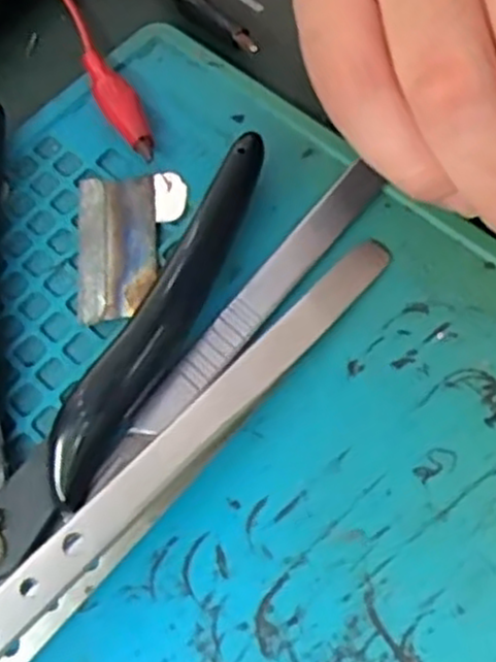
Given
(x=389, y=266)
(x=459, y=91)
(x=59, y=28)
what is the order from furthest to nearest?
(x=59, y=28)
(x=389, y=266)
(x=459, y=91)

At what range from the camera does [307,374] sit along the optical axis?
0.564ft

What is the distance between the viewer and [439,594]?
0.506ft

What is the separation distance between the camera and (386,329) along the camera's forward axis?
17.5 centimetres

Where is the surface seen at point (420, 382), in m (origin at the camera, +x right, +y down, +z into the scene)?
(0.037, 0.011, 0.171)

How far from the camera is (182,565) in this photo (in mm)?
159

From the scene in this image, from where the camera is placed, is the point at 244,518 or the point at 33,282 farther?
the point at 33,282

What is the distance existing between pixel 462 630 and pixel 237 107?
0.429 ft

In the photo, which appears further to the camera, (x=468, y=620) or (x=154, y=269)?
(x=154, y=269)

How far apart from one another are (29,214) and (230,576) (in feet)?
0.323

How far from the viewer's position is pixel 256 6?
0.216 m

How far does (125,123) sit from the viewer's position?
198mm

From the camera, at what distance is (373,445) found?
0.166 meters

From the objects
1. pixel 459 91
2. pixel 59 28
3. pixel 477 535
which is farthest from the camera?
pixel 59 28

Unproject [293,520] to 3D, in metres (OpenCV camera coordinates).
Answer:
(0.009, 0.038, 0.161)

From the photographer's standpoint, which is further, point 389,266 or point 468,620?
point 389,266

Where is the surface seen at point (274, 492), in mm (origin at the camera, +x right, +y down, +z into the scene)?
(5, 33, 163)

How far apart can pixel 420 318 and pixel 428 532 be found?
4.6 centimetres

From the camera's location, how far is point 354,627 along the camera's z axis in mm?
153

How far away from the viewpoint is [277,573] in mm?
157

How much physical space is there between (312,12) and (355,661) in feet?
0.415

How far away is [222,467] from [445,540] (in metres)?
0.046

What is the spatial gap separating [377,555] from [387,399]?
32 millimetres
